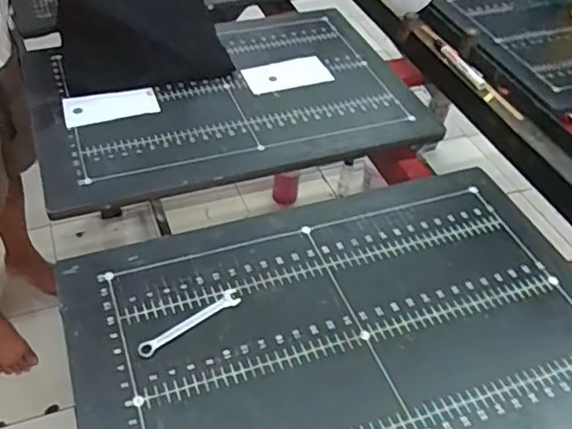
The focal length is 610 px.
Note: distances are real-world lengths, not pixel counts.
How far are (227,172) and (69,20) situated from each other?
49.8 centimetres

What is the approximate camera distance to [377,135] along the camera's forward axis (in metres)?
0.934

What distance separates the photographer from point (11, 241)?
162.0cm

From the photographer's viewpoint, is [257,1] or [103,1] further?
[257,1]

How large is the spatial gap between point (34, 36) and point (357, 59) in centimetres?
61.2

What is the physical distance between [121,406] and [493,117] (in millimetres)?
716

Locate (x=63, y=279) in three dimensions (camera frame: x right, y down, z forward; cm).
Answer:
(-26.3, 7.6, 70.0)

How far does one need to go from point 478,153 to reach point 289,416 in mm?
1949

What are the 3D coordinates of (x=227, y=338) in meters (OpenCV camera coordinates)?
(-0.064, 0.133, 0.658)

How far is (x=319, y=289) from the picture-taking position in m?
0.723

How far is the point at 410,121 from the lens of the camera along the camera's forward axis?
0.973 meters

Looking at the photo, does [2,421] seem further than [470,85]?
Yes

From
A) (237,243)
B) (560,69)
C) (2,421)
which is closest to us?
(237,243)

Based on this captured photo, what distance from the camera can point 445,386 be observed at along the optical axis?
651 millimetres

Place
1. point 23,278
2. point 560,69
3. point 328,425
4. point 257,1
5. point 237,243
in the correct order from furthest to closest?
point 23,278 → point 257,1 → point 560,69 → point 237,243 → point 328,425

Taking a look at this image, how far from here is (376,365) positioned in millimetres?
657

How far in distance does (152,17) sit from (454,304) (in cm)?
76.4

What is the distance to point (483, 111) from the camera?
100.1 cm

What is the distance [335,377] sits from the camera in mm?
643

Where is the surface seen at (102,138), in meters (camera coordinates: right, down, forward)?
(-0.283, -0.117, 0.906)

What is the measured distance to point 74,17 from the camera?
3.529ft

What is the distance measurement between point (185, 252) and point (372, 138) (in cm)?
35.7

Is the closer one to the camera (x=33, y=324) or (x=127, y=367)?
(x=127, y=367)
